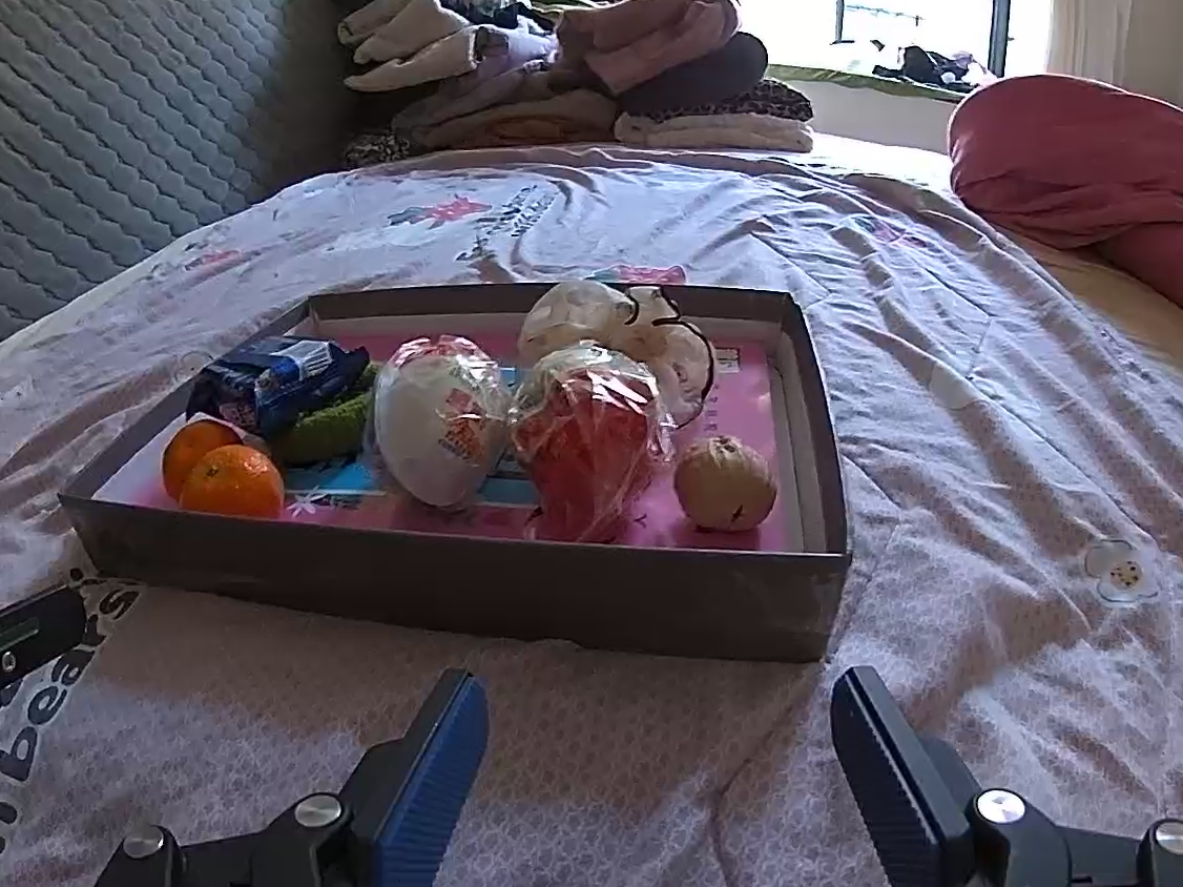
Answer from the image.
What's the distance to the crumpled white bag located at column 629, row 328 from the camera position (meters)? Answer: 0.254 m.
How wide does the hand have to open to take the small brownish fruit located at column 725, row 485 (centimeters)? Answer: 3.2 cm.
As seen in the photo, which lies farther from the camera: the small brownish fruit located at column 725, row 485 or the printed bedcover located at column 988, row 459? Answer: The printed bedcover.
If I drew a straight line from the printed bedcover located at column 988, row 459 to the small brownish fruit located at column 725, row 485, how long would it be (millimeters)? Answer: 140 mm.
